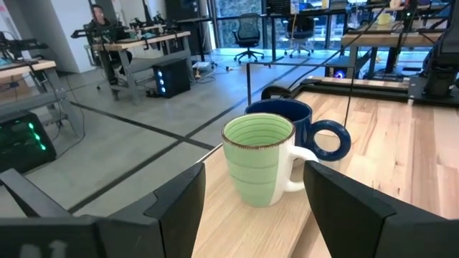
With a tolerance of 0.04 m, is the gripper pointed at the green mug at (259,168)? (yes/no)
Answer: no
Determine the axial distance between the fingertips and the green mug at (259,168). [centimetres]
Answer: 13.6 cm
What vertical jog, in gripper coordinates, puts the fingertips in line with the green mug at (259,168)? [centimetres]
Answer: down by 7.3 cm
